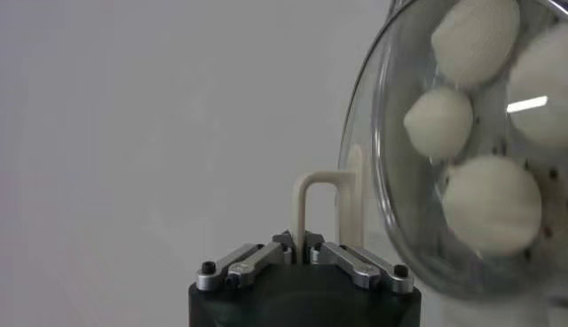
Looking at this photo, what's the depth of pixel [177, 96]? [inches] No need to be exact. Around 21 inches.
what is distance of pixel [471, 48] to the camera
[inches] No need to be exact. Around 9 inches.
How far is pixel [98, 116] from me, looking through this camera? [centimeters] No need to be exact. Around 54 centimeters.
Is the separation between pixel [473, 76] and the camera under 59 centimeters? Yes.
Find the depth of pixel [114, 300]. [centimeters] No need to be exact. Around 53 centimeters.
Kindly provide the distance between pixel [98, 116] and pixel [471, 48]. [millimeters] Around 583 millimeters.
